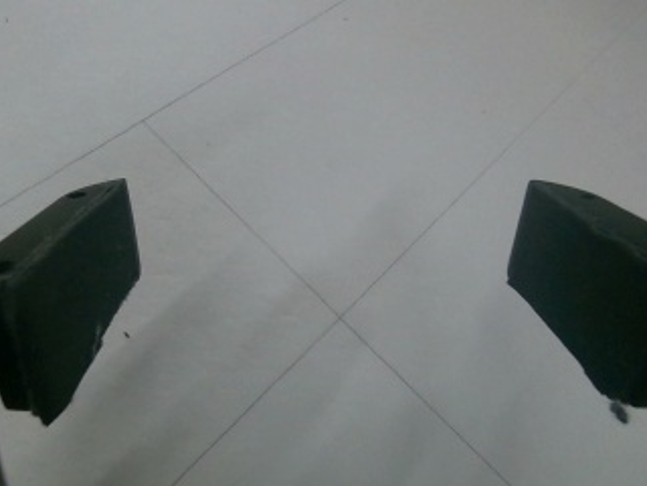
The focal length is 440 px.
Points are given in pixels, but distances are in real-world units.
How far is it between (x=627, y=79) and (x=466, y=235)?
11.7cm

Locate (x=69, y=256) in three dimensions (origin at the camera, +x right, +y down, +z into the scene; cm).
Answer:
(-4.1, 0.2, 6.9)

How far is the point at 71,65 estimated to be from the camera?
150 millimetres

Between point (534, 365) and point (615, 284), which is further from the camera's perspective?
point (534, 365)

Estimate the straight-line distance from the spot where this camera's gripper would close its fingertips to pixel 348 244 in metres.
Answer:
0.03

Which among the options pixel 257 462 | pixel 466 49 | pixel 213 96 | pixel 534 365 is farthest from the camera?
pixel 466 49

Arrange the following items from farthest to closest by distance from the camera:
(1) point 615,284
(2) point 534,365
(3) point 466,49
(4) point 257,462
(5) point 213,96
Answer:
(3) point 466,49 → (5) point 213,96 → (2) point 534,365 → (4) point 257,462 → (1) point 615,284

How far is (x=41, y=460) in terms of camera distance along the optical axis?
99mm

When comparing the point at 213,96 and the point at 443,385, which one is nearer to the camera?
the point at 443,385

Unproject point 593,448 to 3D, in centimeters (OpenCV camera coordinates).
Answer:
(7.4, 5.6, 12.4)

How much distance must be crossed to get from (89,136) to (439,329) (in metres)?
0.13

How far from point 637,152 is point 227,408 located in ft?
0.58

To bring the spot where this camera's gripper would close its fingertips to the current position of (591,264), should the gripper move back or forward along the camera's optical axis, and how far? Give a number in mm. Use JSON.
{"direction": "back", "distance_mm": 34}

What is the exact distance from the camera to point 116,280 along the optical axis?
0.09 metres

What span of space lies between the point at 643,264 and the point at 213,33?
6.26 inches

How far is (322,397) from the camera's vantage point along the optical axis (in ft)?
0.38

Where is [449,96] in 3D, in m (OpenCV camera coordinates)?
(0.049, -0.057, 0.173)

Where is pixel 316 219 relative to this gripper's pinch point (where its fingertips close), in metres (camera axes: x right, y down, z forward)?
(0.000, -0.003, 0.032)

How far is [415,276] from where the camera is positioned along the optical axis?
138 millimetres

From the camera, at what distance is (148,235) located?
128 mm

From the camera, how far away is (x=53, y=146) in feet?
0.44

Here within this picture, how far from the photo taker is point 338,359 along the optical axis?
0.402 ft

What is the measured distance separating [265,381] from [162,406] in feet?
0.09

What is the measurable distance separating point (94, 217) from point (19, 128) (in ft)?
0.29

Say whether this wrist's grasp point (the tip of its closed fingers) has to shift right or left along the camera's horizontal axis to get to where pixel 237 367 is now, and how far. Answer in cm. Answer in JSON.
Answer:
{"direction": "left", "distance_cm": 2.1}

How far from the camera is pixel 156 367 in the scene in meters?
0.11

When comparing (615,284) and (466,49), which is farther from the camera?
(466,49)
